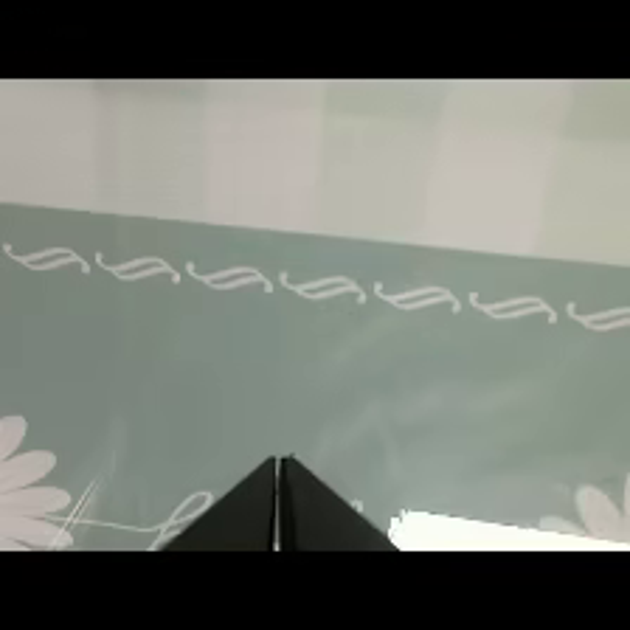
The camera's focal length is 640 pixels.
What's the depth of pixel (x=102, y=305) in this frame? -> About 26.0 cm
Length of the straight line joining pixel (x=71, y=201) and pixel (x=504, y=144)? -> About 16.0 cm
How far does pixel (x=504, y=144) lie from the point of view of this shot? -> About 22.6 cm
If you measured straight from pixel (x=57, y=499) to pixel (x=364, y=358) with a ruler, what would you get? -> About 15.3 cm
